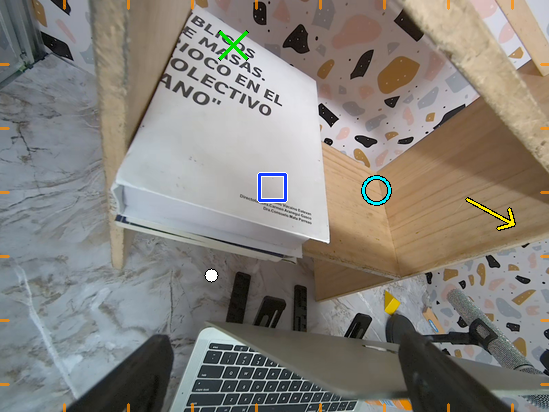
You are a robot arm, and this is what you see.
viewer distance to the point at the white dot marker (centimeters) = 42.1
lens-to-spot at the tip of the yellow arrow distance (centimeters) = 23.9
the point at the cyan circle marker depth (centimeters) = 41.6
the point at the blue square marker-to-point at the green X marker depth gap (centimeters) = 6.6
